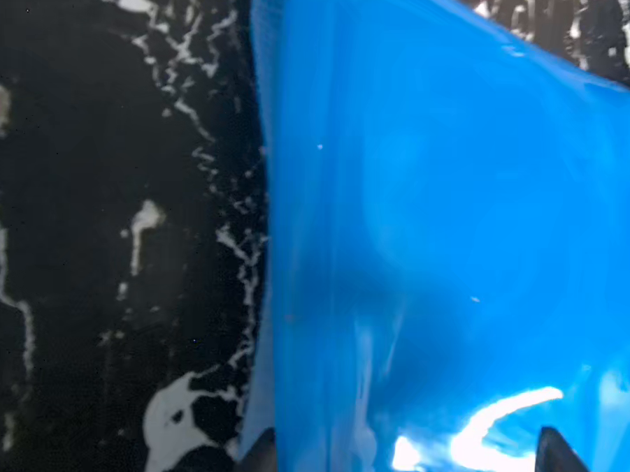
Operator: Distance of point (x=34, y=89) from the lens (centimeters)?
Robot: ~10.1cm
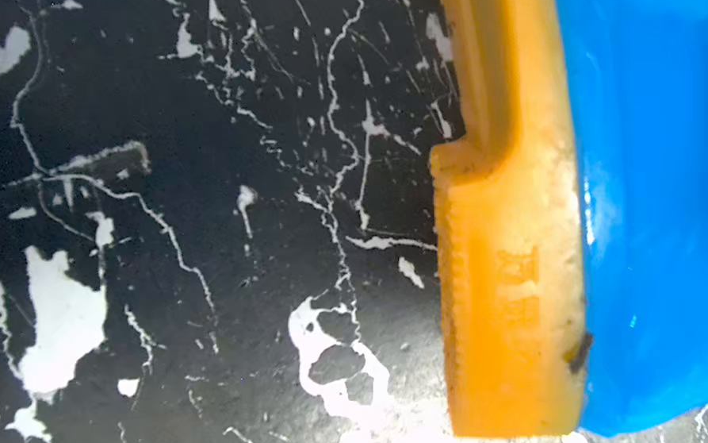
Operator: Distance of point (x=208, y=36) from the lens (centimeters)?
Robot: ~16.9cm
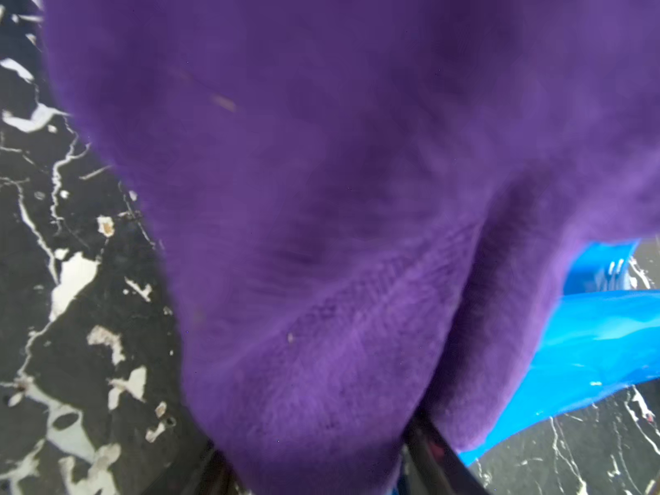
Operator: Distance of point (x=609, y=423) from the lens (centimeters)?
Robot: ~18.8cm
